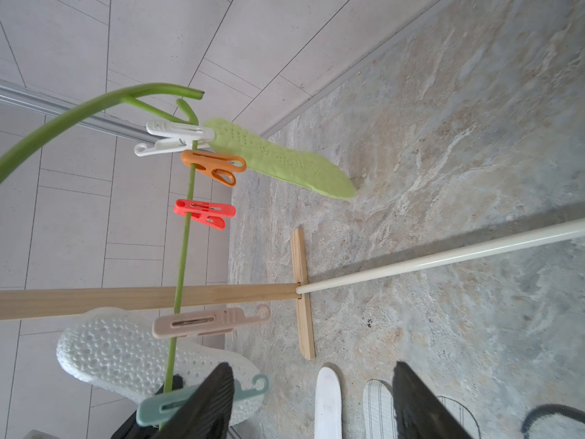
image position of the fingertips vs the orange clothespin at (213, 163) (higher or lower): lower
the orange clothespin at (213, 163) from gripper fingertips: 19.4 cm
